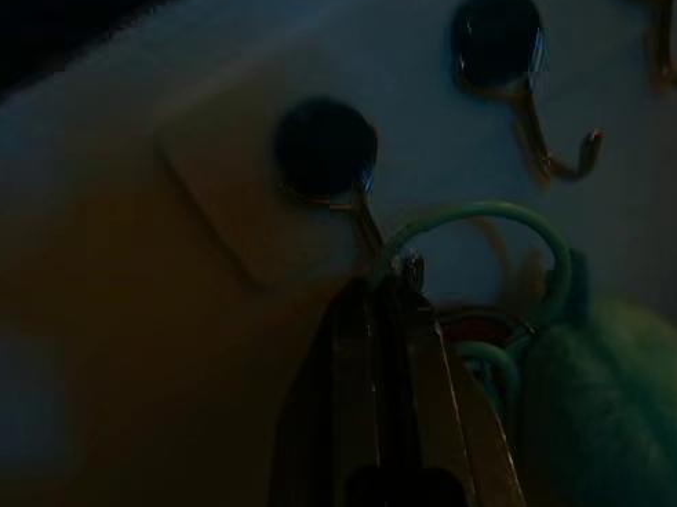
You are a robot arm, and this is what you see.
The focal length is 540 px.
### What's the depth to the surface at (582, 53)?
11.5 centimetres.

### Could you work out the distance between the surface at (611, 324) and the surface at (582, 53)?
5.9 centimetres.

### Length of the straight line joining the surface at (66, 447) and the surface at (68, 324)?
2.3 centimetres.

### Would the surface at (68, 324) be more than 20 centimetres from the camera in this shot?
No.

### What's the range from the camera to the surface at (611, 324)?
9.8 centimetres.

